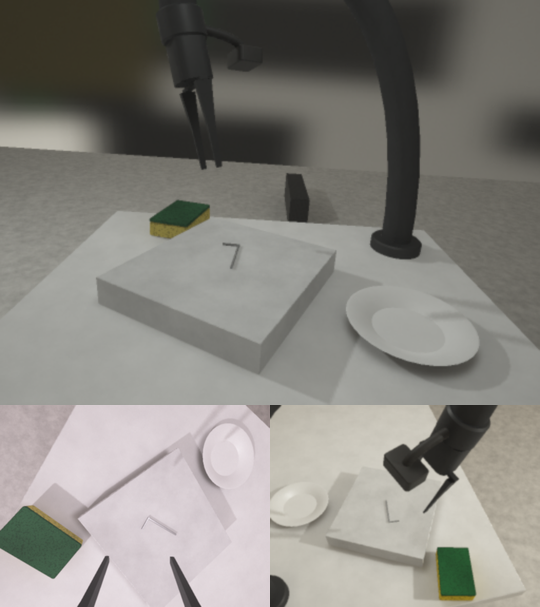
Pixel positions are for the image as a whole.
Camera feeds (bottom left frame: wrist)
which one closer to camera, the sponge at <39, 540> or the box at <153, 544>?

sponge

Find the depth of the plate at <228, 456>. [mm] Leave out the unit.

358

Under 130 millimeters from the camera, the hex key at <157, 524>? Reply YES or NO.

NO

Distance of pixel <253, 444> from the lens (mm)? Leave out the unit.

382

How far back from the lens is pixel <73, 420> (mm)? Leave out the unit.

266

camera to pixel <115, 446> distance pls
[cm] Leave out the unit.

28.9

